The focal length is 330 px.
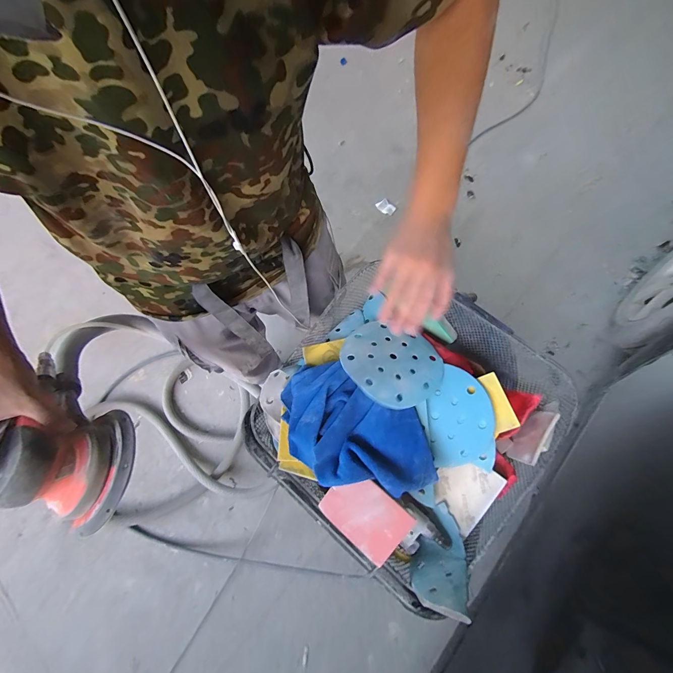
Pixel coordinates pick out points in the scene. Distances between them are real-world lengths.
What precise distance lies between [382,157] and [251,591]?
2096mm

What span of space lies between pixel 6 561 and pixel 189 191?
1.574 meters

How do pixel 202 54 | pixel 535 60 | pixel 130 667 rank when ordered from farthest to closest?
pixel 535 60 → pixel 130 667 → pixel 202 54

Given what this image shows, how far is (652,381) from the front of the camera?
880mm

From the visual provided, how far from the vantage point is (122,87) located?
19.3 cm

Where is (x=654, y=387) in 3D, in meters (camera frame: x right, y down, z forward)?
(0.833, 0.134, 0.871)

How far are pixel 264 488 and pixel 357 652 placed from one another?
0.548 meters

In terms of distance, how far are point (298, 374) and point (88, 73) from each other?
1.165 feet

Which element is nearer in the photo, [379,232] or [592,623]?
[592,623]

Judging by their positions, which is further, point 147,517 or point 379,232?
point 379,232

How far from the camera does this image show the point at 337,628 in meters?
1.020

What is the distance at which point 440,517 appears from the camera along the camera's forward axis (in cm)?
45.4

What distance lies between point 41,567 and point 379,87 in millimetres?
2675

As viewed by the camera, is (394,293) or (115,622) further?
(115,622)

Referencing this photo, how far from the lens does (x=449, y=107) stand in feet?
1.202

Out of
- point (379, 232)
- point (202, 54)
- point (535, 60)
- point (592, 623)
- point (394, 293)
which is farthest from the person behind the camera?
point (535, 60)

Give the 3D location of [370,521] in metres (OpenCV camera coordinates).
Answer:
(0.042, 0.228, 0.410)

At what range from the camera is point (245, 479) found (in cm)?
117.4

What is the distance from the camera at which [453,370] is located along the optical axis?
0.466 metres

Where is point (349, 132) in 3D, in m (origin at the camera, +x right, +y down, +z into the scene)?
(0.071, -1.119, 1.824)

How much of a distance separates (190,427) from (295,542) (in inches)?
21.60

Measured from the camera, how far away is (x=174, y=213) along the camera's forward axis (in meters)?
0.294

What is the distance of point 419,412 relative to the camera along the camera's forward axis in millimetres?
464
